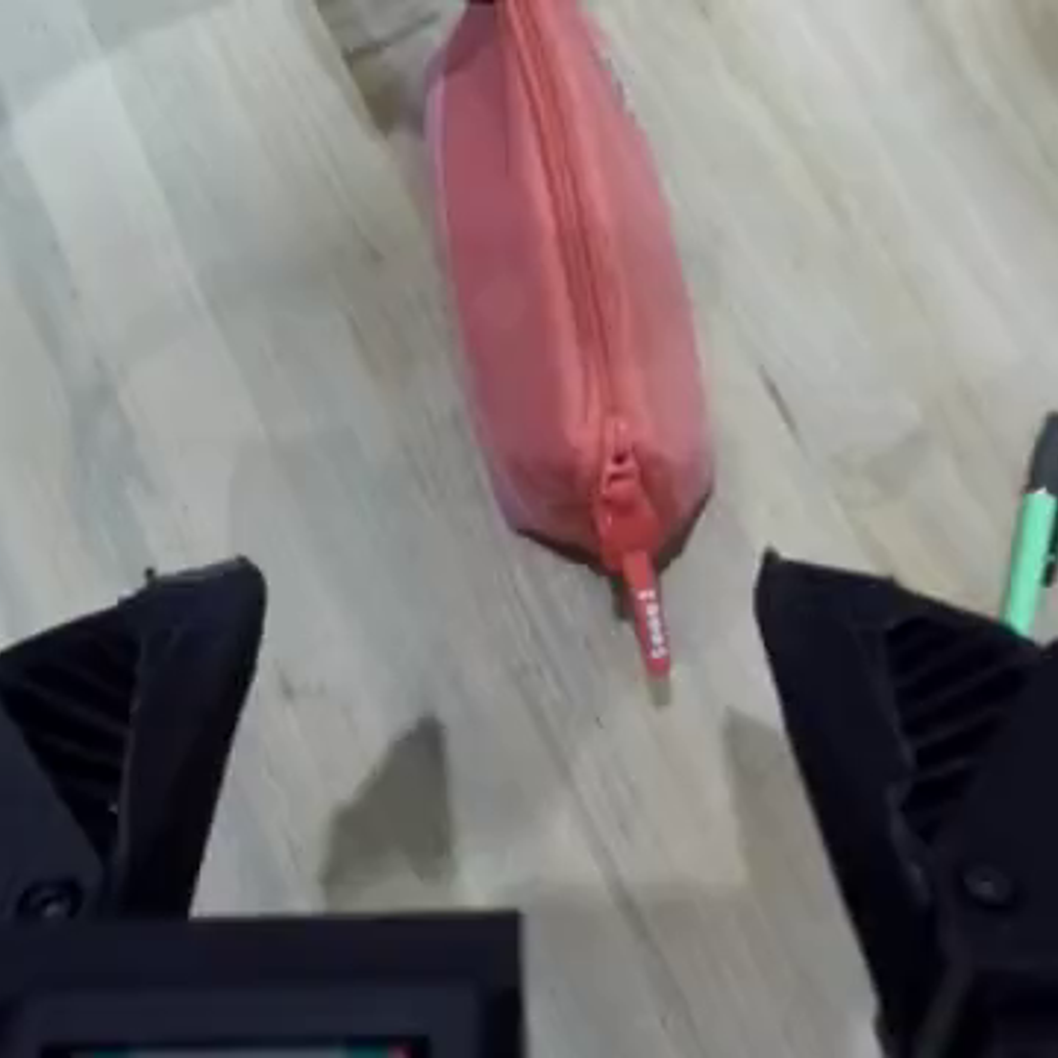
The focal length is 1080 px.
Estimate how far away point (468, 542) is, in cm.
39.7
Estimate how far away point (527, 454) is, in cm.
33.9
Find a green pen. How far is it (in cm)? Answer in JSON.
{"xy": [1053, 474], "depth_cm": 38.7}
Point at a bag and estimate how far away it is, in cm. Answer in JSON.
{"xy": [548, 201], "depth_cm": 33.7}
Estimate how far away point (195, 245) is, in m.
0.432
